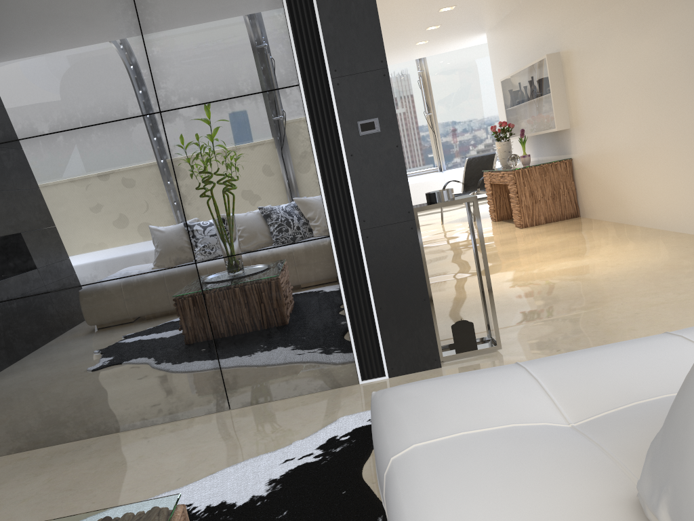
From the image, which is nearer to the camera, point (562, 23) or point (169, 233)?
point (169, 233)

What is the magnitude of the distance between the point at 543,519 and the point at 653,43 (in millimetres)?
5449

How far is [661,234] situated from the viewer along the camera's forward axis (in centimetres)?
557

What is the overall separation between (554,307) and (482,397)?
8.48 ft

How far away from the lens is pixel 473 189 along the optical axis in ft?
32.4

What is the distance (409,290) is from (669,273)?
2.20 meters

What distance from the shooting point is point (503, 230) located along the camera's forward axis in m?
7.73

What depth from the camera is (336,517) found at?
201cm

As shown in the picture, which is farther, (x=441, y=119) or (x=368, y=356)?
(x=441, y=119)

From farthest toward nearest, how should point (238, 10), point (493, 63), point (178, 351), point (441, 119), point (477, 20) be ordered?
point (441, 119) > point (493, 63) > point (477, 20) > point (178, 351) > point (238, 10)

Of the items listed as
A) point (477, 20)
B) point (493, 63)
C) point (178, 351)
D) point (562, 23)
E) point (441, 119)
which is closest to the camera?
point (178, 351)

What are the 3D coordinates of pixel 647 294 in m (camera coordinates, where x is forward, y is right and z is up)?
(3.82, 1.91, -0.22)

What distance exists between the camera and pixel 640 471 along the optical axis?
3.71ft

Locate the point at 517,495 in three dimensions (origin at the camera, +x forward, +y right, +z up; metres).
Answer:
(1.10, 0.31, -0.43)

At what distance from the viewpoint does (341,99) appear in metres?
3.03

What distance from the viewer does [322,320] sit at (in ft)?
10.4

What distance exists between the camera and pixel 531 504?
1071 millimetres

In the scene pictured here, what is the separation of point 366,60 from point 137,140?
1214 mm

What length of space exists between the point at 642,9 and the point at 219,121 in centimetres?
435

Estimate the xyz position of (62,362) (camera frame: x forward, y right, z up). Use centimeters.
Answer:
(315, -149, -54)

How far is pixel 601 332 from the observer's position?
3295 mm

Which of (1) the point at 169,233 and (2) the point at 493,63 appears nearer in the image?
(1) the point at 169,233

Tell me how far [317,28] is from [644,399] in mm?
2310
